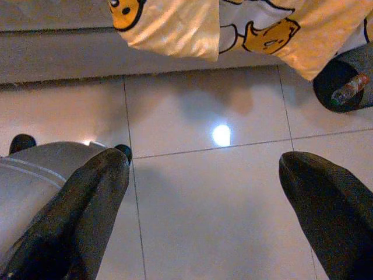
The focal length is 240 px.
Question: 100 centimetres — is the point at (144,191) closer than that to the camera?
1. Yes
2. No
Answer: 1. Yes

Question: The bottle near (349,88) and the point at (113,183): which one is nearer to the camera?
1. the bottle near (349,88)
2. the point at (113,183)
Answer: 2. the point at (113,183)

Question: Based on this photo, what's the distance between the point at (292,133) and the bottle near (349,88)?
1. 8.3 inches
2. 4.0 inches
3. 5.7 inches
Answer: 1. 8.3 inches

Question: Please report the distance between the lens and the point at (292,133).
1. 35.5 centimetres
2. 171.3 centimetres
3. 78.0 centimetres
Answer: 3. 78.0 centimetres

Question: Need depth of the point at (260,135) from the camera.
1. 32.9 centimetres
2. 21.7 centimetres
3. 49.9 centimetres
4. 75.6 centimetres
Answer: 4. 75.6 centimetres

